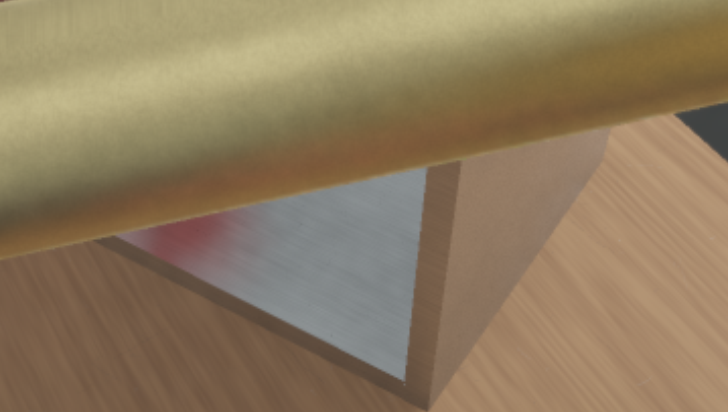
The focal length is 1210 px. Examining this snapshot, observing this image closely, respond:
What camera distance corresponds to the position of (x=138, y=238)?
0.671m

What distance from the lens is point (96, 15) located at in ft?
0.685

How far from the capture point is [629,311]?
2.188 ft

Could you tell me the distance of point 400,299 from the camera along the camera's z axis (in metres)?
0.647

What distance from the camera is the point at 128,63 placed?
0.204m

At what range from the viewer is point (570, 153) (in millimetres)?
663

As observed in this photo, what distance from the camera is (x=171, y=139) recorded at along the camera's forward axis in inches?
8.10

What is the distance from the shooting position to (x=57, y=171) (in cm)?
20.6
